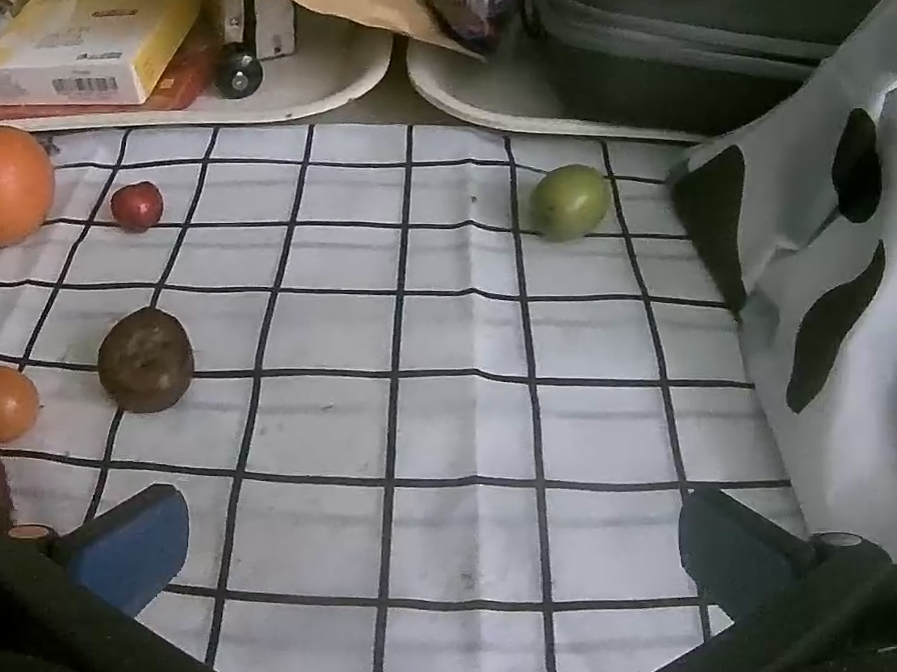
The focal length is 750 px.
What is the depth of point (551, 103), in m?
0.344
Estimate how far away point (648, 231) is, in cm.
30.4
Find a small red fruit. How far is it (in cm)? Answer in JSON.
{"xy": [137, 207], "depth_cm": 29.0}
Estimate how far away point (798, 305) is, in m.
0.243
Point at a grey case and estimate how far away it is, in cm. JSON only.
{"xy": [694, 16], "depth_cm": 28.8}
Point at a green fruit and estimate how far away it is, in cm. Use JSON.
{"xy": [570, 203], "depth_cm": 28.5}
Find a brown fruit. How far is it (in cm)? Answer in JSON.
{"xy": [145, 360], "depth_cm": 23.0}
